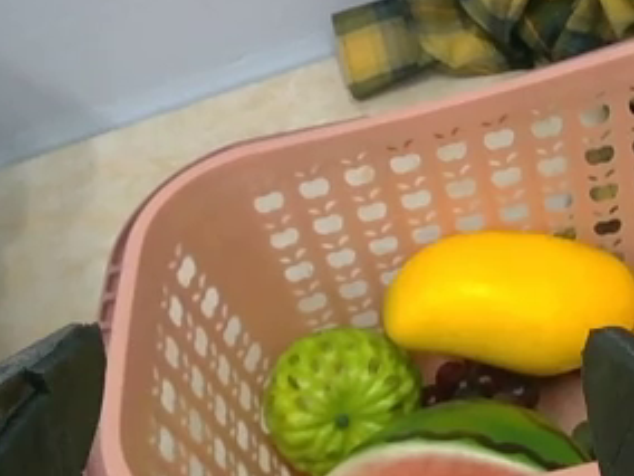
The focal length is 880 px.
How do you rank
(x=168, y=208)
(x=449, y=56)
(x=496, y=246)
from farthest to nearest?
(x=449, y=56)
(x=496, y=246)
(x=168, y=208)

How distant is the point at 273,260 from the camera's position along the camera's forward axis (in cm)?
43.0

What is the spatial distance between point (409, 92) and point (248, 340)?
12.06 inches

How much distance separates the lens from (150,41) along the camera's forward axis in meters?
0.734

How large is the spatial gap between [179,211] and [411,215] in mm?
111

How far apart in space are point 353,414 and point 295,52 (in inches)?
16.38

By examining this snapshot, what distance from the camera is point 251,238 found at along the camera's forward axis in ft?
1.373

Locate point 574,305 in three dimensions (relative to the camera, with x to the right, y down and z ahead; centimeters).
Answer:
(11.8, 3.1, 39.6)

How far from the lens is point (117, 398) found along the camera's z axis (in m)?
0.314

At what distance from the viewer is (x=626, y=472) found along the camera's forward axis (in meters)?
0.124

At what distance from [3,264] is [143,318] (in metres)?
0.360

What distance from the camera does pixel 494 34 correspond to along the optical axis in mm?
642

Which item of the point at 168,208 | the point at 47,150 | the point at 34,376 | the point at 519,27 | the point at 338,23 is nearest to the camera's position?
the point at 34,376

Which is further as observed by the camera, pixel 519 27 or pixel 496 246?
pixel 519 27

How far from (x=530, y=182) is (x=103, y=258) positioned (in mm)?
347

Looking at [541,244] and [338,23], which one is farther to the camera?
[338,23]

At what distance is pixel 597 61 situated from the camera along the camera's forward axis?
14.60 inches

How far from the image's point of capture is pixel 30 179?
2.422 feet

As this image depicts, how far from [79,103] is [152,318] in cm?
45.4

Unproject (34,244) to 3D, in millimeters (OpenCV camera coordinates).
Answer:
(-214, 5, 677)

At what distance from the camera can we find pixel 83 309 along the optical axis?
611 millimetres

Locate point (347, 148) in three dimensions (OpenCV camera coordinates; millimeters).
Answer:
(14, -40, 395)

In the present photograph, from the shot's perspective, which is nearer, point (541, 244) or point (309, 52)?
point (541, 244)
